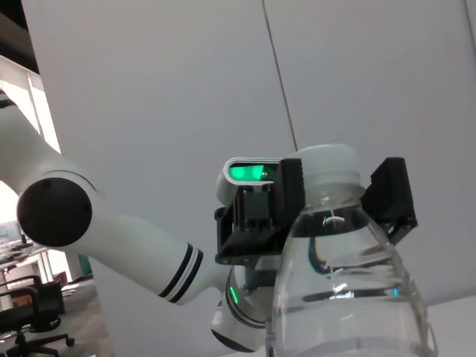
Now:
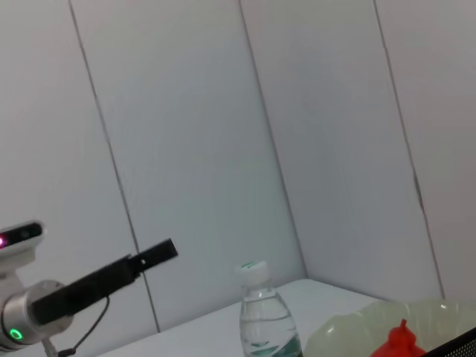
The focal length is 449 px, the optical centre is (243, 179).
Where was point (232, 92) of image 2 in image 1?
[434, 52]
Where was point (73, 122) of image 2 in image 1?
[252, 98]
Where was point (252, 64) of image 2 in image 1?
[462, 15]
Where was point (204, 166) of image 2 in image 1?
[395, 144]
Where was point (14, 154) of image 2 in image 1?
[198, 133]
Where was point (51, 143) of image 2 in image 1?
[231, 121]
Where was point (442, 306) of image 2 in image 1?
out of view
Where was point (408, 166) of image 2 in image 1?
out of view
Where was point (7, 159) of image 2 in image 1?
[192, 138]
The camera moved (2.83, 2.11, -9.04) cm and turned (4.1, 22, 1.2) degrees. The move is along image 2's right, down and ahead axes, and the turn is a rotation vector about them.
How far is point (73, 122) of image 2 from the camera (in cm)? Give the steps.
Same point in image 1: (252, 98)
Lens distortion: small
Corrected for the turn = (252, 98) rotated by (-4.1, -22, -1.2) degrees = (71, 128)
Parallax in y = 128 − 122 = 6 px, too small to triangulate
Depth by eye ≈ 84.3 cm
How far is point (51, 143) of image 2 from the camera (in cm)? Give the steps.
Same point in image 1: (231, 121)
Lens distortion: small
Corrected for the turn = (231, 121) rotated by (-4.1, -22, -1.2) degrees = (47, 152)
Parallax in y = 152 − 143 = 9 px, too small to triangulate
Depth by eye ≈ 82.9 cm
